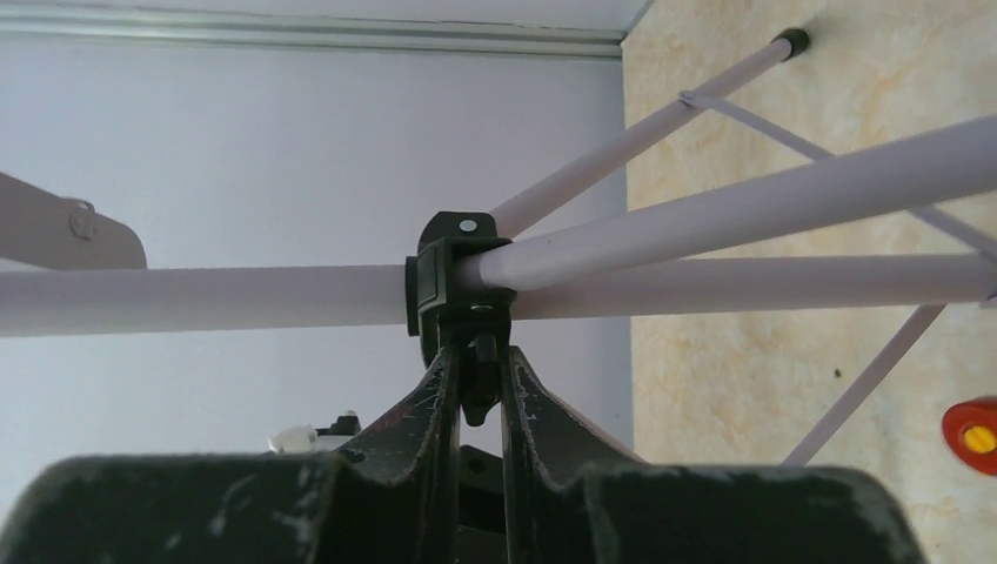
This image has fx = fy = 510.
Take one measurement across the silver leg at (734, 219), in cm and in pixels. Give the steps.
Real size ≈ 1.2 cm
Endpoints: (726, 187), (740, 243)
Apparent size = √((740 − 726)² + (243 − 187)²) = 58 px
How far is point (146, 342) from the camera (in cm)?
62.5
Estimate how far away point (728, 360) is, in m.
0.439
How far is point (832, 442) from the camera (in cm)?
32.4
